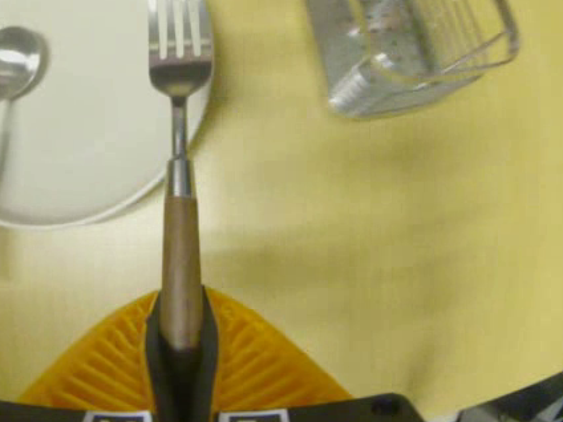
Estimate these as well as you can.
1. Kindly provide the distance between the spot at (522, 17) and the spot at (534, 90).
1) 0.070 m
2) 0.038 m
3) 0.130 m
1) 0.070 m
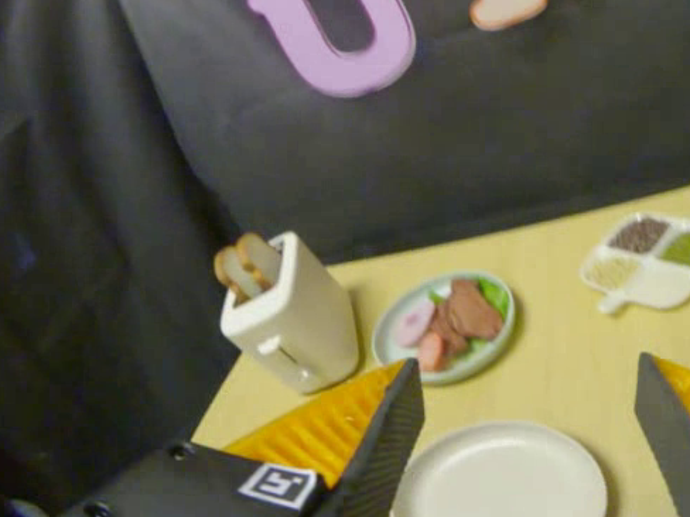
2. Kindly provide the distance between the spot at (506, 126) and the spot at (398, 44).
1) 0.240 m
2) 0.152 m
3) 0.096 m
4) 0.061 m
1) 0.240 m
